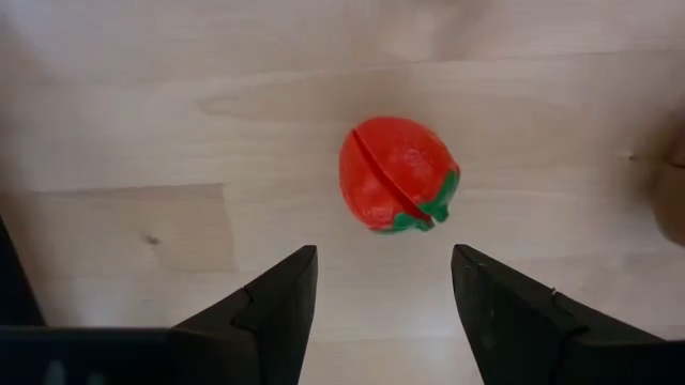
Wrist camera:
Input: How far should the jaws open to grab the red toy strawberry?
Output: 4.2 cm
